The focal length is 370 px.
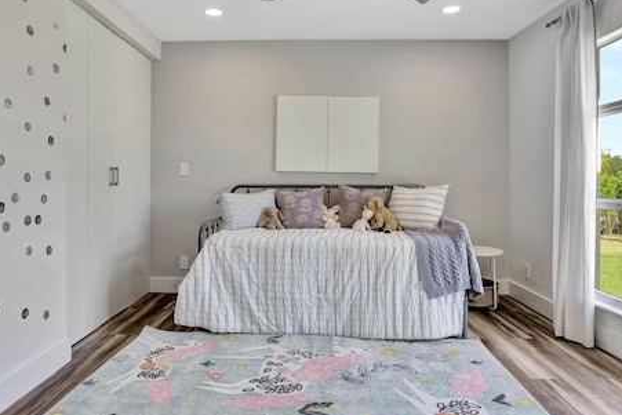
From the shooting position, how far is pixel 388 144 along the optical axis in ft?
11.2

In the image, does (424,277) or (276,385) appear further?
(424,277)

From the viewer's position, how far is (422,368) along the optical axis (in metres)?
2.12

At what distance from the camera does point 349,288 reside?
249 centimetres

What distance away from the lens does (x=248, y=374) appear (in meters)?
2.04

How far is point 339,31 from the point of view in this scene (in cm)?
310

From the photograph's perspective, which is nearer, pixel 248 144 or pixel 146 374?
pixel 146 374

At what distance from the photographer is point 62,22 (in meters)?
2.01

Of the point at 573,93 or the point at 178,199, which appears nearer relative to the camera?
the point at 573,93

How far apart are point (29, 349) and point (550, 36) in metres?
3.90

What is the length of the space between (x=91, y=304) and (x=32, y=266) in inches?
30.5

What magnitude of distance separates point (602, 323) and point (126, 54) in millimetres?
3834

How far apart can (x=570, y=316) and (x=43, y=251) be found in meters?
3.16

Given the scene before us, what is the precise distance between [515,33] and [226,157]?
2.79 meters

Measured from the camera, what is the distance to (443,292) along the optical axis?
2.44m

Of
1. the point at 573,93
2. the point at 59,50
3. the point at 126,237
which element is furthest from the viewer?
the point at 126,237

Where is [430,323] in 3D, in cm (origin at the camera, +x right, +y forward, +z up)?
(77, 247, -73)

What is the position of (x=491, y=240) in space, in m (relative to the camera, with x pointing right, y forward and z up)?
(1.65, 3.49, -0.29)

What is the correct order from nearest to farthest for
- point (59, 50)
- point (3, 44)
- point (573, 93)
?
1. point (3, 44)
2. point (59, 50)
3. point (573, 93)

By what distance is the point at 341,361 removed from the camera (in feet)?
7.16

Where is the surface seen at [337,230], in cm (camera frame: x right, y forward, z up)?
(19, 281, -17)

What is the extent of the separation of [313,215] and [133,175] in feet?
5.12

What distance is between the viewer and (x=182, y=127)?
3.42m
